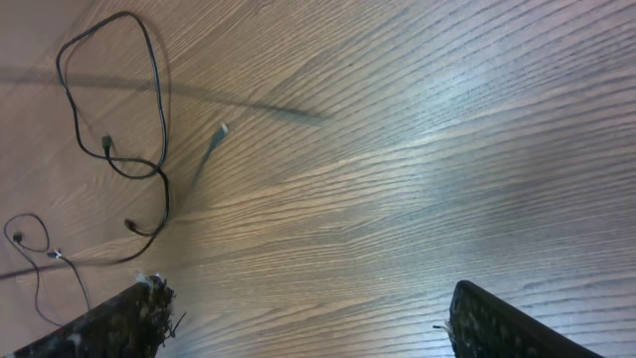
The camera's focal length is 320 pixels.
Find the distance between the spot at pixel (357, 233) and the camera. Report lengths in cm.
37.4
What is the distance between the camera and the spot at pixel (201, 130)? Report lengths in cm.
45.7
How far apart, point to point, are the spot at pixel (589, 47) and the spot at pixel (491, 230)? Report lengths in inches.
6.7
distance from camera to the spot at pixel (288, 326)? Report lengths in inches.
17.5
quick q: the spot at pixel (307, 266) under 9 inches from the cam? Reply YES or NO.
NO
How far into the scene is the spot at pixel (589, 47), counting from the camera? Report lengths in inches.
10.0
